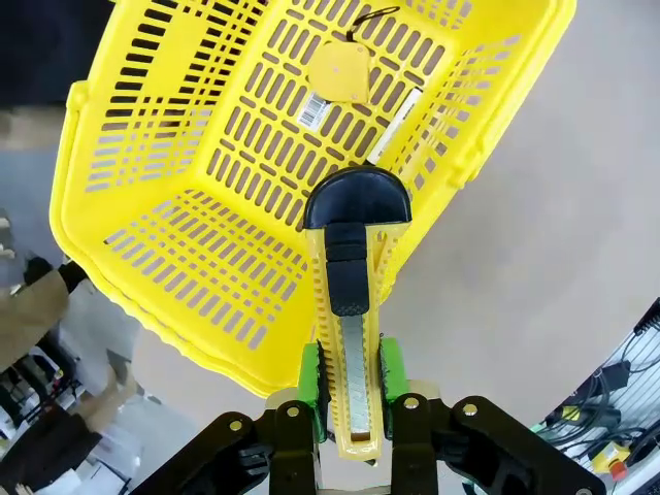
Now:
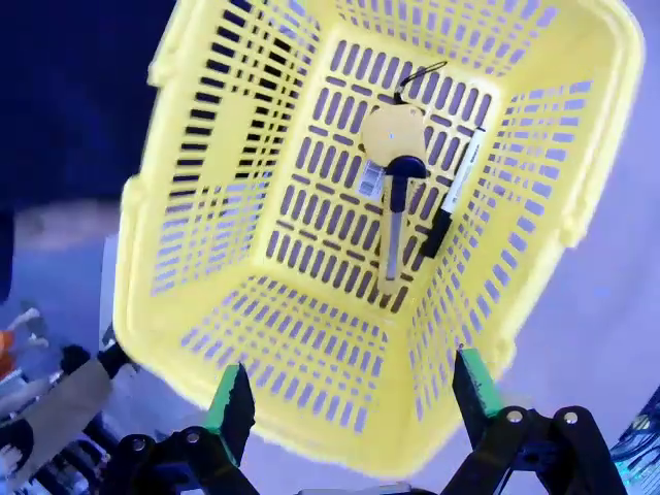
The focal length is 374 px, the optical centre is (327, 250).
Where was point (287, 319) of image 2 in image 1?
[211, 233]
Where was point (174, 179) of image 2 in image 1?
[117, 86]
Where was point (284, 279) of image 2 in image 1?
[219, 197]
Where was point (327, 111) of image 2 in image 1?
[282, 41]
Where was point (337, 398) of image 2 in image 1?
[240, 313]
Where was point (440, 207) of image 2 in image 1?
[374, 146]
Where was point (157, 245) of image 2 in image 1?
[94, 146]
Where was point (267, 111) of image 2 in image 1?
[219, 33]
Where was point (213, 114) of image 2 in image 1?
[163, 30]
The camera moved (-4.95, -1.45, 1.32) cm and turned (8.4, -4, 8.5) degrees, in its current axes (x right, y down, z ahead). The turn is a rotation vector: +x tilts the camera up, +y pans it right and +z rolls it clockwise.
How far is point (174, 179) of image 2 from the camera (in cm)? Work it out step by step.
Same point in image 1: (117, 86)
Lens distortion: too large to triangulate
Depth ~ 24.6 cm
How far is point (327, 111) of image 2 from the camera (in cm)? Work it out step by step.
Same point in image 1: (282, 41)
Lens distortion: too large to triangulate
Depth ~ 35.7 cm
